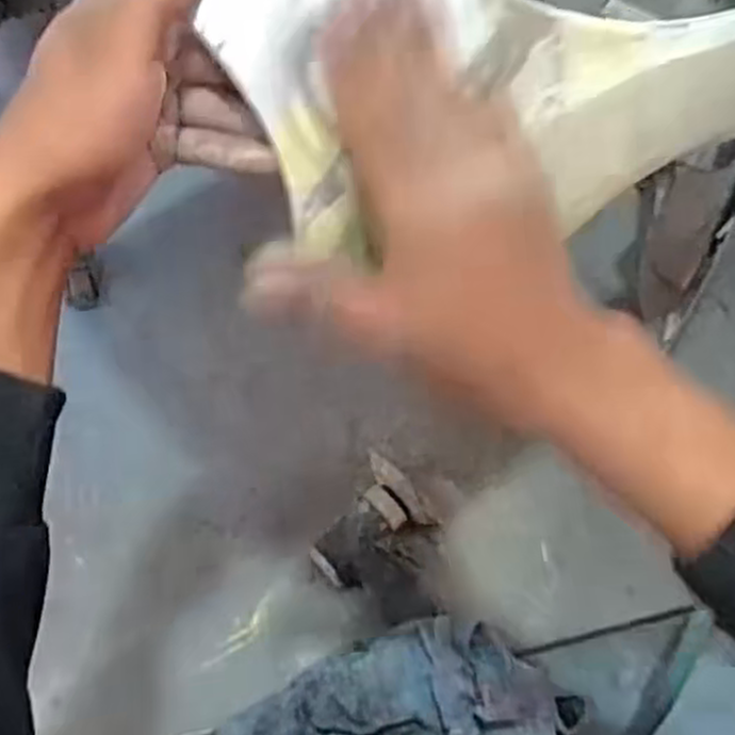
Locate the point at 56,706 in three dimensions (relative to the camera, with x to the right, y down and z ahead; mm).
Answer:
(-240, 252, 664)

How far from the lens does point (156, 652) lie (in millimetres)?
705

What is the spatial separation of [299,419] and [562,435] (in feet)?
1.613

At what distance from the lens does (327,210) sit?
314 millimetres

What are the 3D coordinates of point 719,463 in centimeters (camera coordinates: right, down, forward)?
(12.1, 3.1, 30.4)

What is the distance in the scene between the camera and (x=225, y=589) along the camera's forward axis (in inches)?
28.30

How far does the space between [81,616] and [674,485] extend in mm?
544

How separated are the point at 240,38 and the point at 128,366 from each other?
0.576 metres

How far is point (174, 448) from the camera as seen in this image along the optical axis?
77.8 cm

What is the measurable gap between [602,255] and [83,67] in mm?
749

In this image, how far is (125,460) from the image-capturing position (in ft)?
2.519

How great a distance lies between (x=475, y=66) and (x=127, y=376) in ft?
1.919

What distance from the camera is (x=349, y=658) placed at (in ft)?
2.080

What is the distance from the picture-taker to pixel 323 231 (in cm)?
31.5

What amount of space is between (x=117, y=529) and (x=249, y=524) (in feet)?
0.373

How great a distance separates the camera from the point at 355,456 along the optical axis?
31.03 inches

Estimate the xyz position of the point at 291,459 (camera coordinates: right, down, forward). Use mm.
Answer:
(-72, 78, 771)

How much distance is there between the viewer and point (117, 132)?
26.1 centimetres
